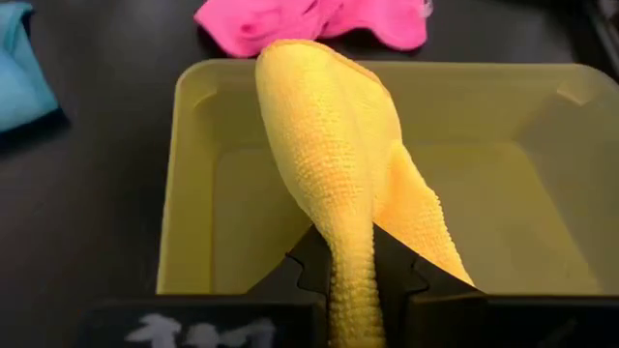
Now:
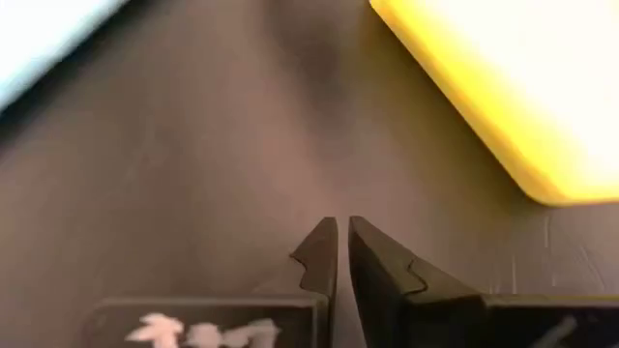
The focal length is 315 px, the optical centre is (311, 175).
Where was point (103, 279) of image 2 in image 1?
out of view
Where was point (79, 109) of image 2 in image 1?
out of view
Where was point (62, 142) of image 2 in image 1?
out of view
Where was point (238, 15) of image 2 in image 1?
[43, 206]
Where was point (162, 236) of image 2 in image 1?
out of view
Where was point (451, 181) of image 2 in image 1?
out of view
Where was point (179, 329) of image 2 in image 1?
on the gripper
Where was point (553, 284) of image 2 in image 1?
out of view
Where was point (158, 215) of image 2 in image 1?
out of view
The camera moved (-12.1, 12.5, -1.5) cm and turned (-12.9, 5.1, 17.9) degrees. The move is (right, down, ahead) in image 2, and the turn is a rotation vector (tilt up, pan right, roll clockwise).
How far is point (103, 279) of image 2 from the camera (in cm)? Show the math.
In image 1: out of view, so can't triangulate
Depth ≈ 13.5 cm
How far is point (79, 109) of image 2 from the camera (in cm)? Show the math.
In image 1: out of view, so can't triangulate
Depth ≈ 16.0 cm
